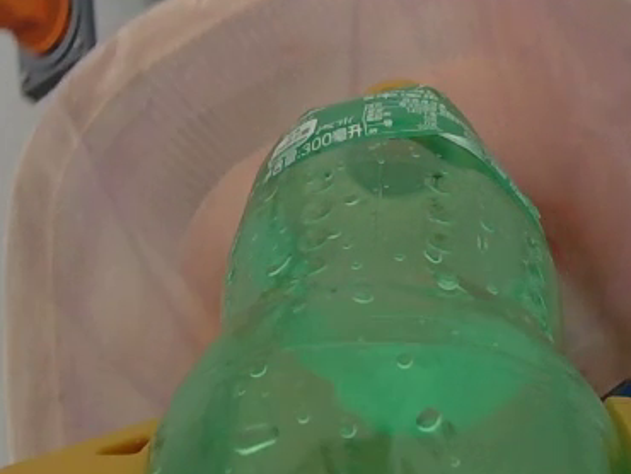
Compute the norm of the vector from point (67, 231) to the bin seen at (74, 184). Give it in cm. Just the number.
2

I want to know how far the bin seen at (74, 184) is from the camera. Give it in cm. Just the number.
31

Estimate the depth separation of point (137, 63) relative to point (478, 300). Give it in cm. Just the number.
22

Which is nearest the camera out of point (67, 231) and the green bottle seen at (386, 278)?
green bottle seen at (386, 278)

Compute the depth of point (40, 249) in camera coordinates. Give it in cm. Just the number.
29

How much farther off is point (278, 98) than point (229, 4)? Give it in cm. Just the number.
4

